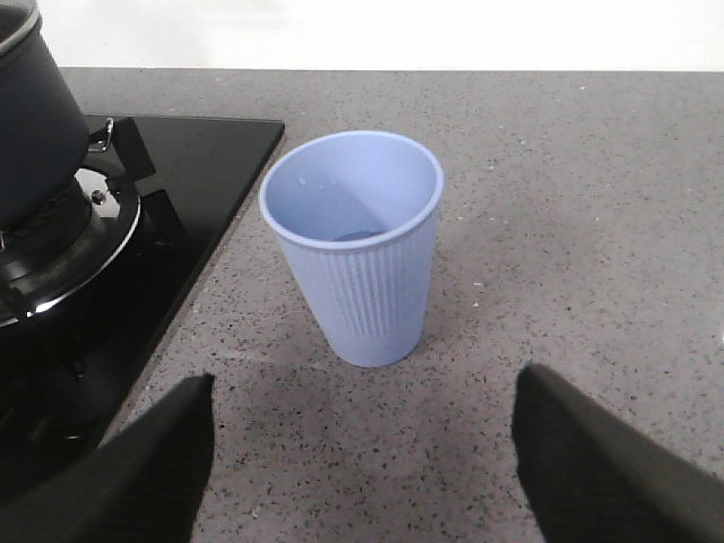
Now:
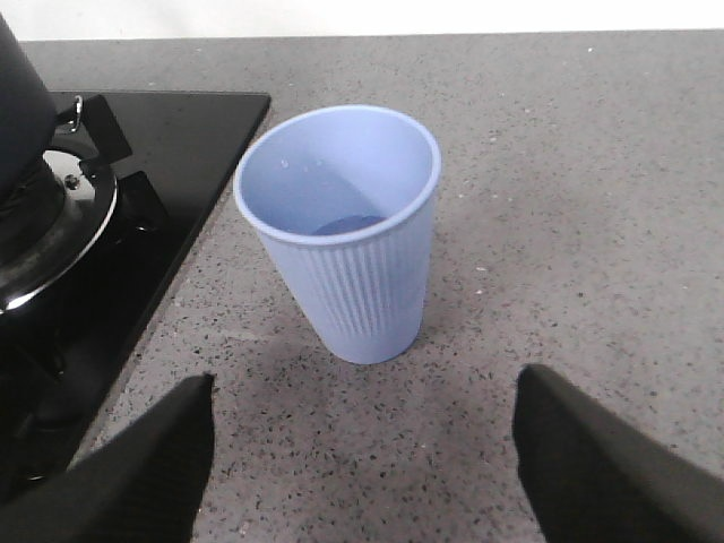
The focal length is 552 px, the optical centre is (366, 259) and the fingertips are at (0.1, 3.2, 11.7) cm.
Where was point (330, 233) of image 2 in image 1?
[345, 240]
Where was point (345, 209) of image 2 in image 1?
[355, 224]
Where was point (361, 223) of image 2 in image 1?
[370, 235]
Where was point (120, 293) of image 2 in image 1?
[142, 300]
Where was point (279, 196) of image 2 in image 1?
[298, 209]
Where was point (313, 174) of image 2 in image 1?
[328, 192]
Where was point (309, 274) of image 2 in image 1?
[324, 276]
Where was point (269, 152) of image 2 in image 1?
[290, 169]
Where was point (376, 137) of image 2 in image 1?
[385, 159]
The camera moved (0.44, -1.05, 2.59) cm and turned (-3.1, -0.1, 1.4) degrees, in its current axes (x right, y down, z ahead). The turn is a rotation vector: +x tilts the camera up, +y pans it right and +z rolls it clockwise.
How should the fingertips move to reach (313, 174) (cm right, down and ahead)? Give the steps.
Same point in image 1: (328, 192)
Lens distortion: small
With the camera's turn undone = (328, 192) rotated by (3.1, 0.1, -1.4) degrees = (327, 162)
Parallax in x = 327 − 313 = 14 px
Pixels from centre = 327 − 366 = -39 px
Depth = (focal length × move right − pixels from centre × move ahead) ÷ parallax = (552 × 0.44 − (-39) × 2.59) ÷ 14 = (242.88 − (-101.01)) ÷ 14 = 343.89 ÷ 14 = 24.6 cm
Right of the camera = (x − centre x) × depth ÷ focal length = (313 − 366) × 24.6 ÷ 552 = -2.4 cm
Down from the camera = (y − centre y) × depth ÷ focal length = (174 − 259) × 24.6 ÷ 552 = -3.8 cm
From the fingertips = (right, down, depth) − fingertips = (-2.4, -3.8, 24.6) − (0.1, 3.2, 11.7) = (-2.5, -7.0, 12.9) cm
Between the fingers? no
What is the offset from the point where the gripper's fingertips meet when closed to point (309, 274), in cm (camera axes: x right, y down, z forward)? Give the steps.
Same point in image 1: (324, 276)
Lens distortion: small
With the camera's turn undone = (324, 276) rotated by (3.1, 0.1, -1.4) degrees = (325, 247)
Parallax in y = 247 − 274 = -27 px
Pixels from centre = 247 − 259 = -12 px
Depth = (focal length × move down − pixels from centre × move ahead) ÷ parallax = (552 × (-1.05) − (-12) × 2.59) ÷ (-27) = (-579.6 − (-31.08)) ÷ (-27) = -548.52 ÷ (-27) = 20.3 cm
Right of the camera = (x − centre x) × depth ÷ focal length = (309 − 366) × 20.3 ÷ 552 = -2.1 cm
Down from the camera = (y − centre y) × depth ÷ focal length = (274 − 259) × 20.3 ÷ 552 = 0.6 cm
From the fingertips = (right, down, depth) − fingertips = (-2.1, 0.6, 20.3) − (0.1, 3.2, 11.7) = (-2.2, -2.6, 8.6) cm
Between the fingers? no
